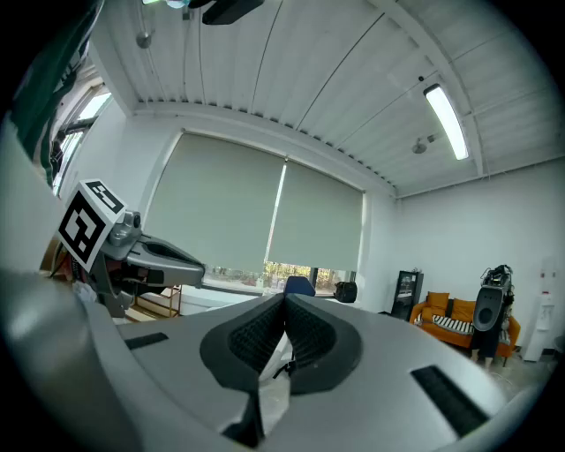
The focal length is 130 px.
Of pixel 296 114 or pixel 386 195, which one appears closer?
pixel 296 114

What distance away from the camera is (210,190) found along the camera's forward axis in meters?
1.94

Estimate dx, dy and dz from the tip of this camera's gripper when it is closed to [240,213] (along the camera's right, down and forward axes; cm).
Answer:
(-70.8, -27.6, 196.1)

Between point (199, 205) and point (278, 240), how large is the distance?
4.578 ft

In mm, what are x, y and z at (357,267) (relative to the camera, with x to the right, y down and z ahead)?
(1667, 948, 2819)

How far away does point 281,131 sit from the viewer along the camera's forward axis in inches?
82.94

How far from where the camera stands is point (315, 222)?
8.278 ft

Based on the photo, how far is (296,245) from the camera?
7.678 ft

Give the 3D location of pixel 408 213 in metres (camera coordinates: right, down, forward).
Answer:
(3.368, -0.384, 2.886)

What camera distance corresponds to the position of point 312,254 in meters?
2.44

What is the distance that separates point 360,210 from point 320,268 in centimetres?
173.6

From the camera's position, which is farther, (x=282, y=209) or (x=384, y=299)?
(x=384, y=299)

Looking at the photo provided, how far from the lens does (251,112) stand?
1.91 m

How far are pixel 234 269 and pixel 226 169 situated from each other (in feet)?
5.40

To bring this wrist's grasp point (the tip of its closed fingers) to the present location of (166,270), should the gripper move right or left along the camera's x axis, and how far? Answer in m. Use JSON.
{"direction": "left", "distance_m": 0.135}

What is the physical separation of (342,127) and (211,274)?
3.24 metres

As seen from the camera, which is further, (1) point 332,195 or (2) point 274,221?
(1) point 332,195

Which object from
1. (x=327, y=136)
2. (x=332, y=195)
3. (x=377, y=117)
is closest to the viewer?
(x=377, y=117)

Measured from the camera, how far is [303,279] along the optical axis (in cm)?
200.5

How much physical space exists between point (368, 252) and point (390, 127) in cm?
248.7

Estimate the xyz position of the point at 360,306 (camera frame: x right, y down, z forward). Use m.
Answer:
(1.682, 1.781, 2.497)

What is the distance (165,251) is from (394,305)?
387.0cm

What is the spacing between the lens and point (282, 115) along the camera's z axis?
75.25 inches

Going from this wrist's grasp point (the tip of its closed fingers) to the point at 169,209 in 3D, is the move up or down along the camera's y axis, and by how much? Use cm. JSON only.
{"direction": "up", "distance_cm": 32.5}

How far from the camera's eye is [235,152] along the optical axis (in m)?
2.13

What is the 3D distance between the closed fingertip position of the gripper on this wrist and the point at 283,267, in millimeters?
2254

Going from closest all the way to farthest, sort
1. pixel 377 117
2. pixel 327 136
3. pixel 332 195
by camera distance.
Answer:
pixel 377 117, pixel 327 136, pixel 332 195
